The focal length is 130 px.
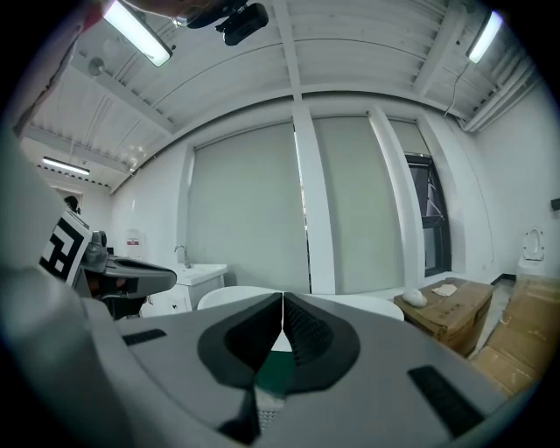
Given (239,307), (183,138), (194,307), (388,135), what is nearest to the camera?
(239,307)

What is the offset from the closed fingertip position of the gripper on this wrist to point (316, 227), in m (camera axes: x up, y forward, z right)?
(0.067, 1.033, 0.302)

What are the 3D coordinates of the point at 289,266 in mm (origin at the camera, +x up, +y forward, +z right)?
(-385, 1306, 64)

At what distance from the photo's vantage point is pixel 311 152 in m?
1.213

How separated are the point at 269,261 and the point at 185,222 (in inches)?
50.99

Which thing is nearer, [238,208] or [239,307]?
[239,307]

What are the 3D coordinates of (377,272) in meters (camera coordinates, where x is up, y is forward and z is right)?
(-0.441, 1.117, 0.949)

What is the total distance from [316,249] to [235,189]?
1134 mm

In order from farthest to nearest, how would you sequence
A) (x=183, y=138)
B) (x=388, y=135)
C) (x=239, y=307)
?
(x=183, y=138)
(x=388, y=135)
(x=239, y=307)

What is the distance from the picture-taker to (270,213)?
1.382 meters

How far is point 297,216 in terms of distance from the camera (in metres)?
1.333

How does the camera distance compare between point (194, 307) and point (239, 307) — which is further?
point (194, 307)

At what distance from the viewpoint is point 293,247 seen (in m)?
1.314

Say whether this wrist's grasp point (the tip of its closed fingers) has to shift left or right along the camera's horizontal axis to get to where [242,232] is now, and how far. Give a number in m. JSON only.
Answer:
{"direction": "left", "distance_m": 0.438}

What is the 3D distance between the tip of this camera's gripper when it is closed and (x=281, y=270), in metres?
1.268

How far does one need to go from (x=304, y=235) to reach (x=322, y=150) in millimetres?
980

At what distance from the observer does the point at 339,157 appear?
1.283 meters

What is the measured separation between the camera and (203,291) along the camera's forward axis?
917 mm

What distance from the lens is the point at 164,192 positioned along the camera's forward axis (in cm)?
155.1

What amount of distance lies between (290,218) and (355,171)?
2.889 feet

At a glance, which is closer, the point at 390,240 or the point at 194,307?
the point at 194,307

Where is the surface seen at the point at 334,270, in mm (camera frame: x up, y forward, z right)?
(-374, 1092, 459)

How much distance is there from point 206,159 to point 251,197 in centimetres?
102.7

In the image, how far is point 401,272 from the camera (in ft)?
3.481

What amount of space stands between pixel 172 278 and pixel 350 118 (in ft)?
7.044

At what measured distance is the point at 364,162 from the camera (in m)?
1.228

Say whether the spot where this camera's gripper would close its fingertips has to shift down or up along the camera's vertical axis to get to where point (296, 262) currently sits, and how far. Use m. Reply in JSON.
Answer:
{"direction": "down", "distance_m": 0.294}
